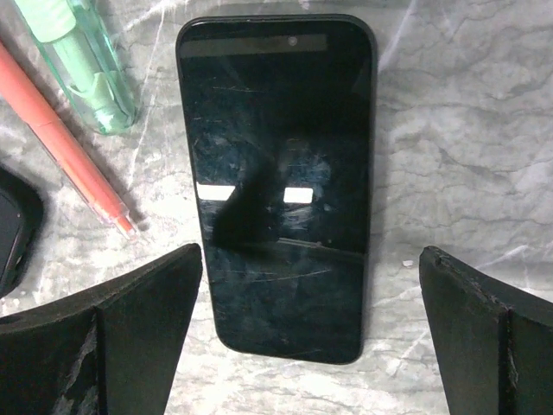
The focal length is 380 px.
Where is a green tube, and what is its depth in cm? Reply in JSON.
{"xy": [62, 21], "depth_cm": 13.0}
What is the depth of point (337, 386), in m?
0.191
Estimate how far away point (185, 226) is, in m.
0.169
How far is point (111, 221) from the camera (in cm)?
16.4
